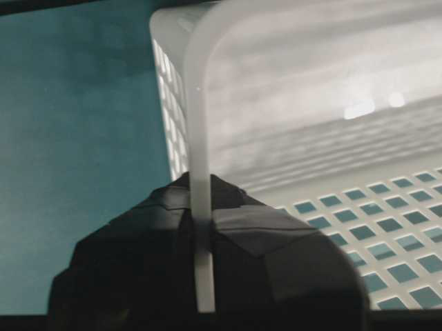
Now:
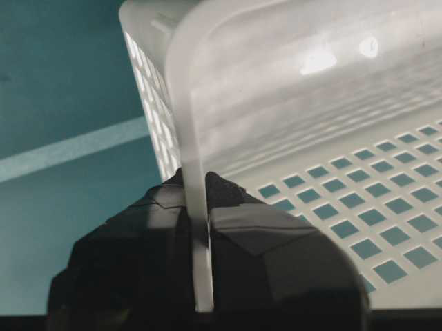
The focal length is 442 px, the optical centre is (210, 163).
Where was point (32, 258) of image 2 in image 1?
out of view
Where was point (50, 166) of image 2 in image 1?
out of view
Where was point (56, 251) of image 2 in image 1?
out of view
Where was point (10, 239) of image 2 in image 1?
out of view
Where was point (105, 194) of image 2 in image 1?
out of view
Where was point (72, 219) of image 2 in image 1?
out of view
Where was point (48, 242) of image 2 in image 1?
out of view
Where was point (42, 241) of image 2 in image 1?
out of view
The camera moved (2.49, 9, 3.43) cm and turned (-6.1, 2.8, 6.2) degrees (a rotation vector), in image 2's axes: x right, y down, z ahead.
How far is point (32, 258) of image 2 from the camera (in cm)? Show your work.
Same point in image 1: out of view, so can't triangulate
Estimated depth ~ 27.8 cm
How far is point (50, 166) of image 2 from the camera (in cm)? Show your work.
Same point in image 1: out of view, so can't triangulate
Estimated depth ~ 25.4 cm
